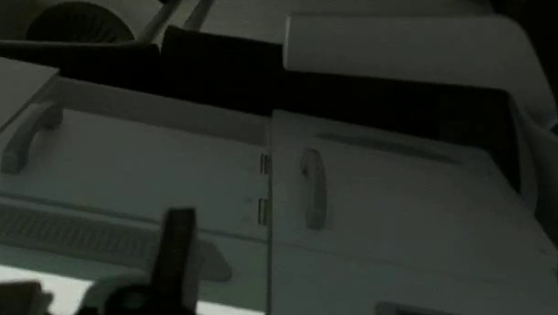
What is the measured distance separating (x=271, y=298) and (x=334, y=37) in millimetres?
246

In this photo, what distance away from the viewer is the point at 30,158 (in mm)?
541

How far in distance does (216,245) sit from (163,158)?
0.462ft

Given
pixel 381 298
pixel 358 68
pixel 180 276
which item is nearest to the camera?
pixel 180 276

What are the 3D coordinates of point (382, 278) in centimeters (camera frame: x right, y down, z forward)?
(7.6, 8.9, 50.0)

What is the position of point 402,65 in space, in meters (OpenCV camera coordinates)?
(0.108, -0.080, 0.596)

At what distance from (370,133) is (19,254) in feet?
1.443

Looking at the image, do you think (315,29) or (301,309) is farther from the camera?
(315,29)

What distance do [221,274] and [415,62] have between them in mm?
270

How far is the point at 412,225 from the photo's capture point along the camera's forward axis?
580mm

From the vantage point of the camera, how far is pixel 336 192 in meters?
0.606

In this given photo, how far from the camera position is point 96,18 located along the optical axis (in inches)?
47.98

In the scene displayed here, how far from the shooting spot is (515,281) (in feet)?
1.722

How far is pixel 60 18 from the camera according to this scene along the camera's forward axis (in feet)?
3.999

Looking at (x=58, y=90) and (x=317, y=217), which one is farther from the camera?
(x=58, y=90)

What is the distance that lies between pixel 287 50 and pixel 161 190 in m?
0.164

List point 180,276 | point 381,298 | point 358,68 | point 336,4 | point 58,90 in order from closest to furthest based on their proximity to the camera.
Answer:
point 180,276 → point 381,298 → point 358,68 → point 58,90 → point 336,4

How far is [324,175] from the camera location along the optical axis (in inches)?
23.11

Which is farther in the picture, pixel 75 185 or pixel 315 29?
pixel 315 29

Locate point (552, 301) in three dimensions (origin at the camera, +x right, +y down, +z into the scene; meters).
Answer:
(0.205, 0.109, 0.513)

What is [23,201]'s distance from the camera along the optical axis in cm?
47.8

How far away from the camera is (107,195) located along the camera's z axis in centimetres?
51.1

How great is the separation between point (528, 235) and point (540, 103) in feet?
0.387
